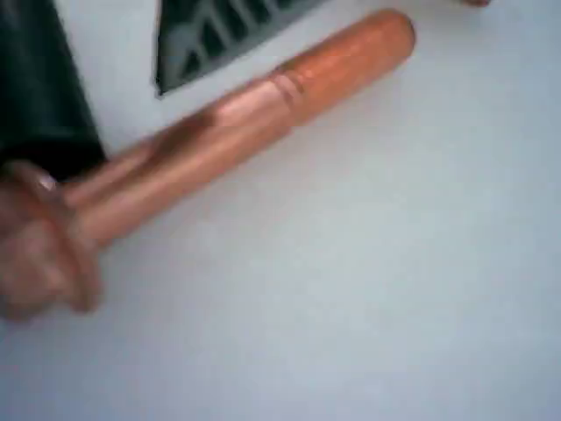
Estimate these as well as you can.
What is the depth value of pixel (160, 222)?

14.8 cm

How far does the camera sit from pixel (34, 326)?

16.4 cm

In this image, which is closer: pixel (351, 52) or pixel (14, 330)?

pixel (351, 52)

